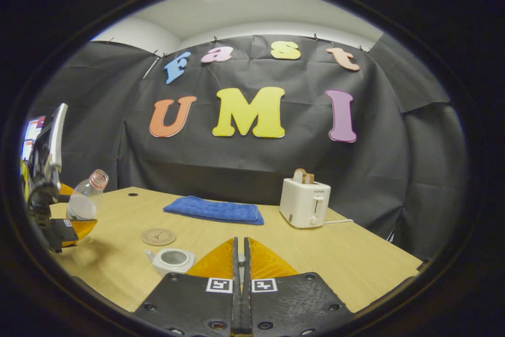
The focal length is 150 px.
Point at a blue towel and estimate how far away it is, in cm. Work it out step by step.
Location: (215, 210)
Edge pixels: (170, 203), (262, 217)
Size in pixels = √((262 - 170)² + (217 - 203)²) = 93 px
Real size ≈ 34.1 cm
Depth = focal length · real size / size in pixels = 150 · 34.1 / 93 = 55.0 cm
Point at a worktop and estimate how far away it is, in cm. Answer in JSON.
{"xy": [297, 248], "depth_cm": 33.8}
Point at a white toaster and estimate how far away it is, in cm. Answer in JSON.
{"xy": [304, 203], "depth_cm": 44.9}
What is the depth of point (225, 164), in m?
0.70
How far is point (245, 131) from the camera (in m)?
0.67
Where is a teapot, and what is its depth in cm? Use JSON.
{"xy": [171, 260], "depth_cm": 19.7}
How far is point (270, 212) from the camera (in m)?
0.62
